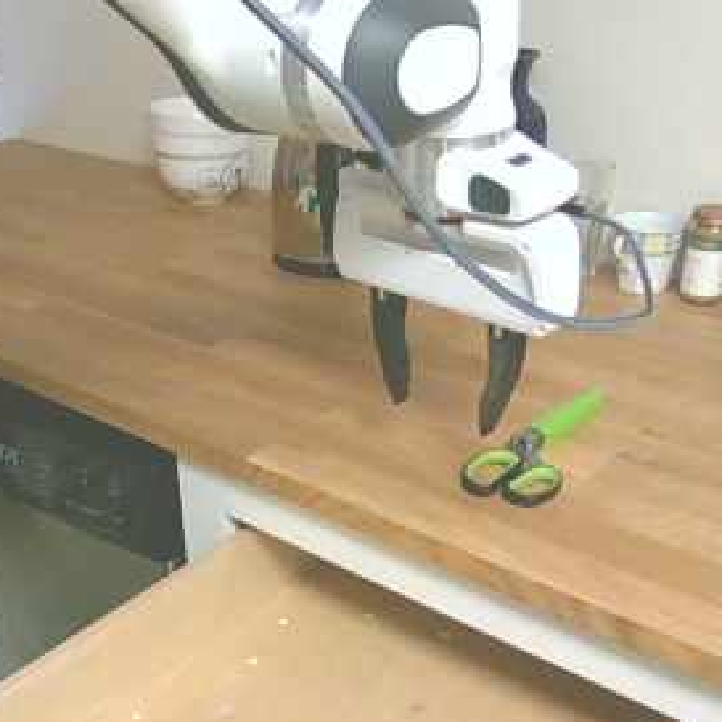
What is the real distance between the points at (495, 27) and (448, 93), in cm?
6.7
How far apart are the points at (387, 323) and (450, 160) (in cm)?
16.2
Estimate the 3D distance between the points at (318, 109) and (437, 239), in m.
0.161
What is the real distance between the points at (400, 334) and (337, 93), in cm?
25.1
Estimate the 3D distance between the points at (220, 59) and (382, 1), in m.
0.111
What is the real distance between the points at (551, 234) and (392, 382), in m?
0.198
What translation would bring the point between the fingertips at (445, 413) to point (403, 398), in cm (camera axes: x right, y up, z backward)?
-3.1, 1.4, -1.9
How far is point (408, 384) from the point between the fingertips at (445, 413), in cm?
4.1
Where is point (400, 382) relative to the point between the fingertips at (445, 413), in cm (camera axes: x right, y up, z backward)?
-3.4, 2.6, -0.9
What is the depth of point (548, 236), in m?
0.641
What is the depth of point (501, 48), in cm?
61.7
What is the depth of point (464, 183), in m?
0.643
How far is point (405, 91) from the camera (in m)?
0.557
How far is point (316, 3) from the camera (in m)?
0.555
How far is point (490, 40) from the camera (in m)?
0.610
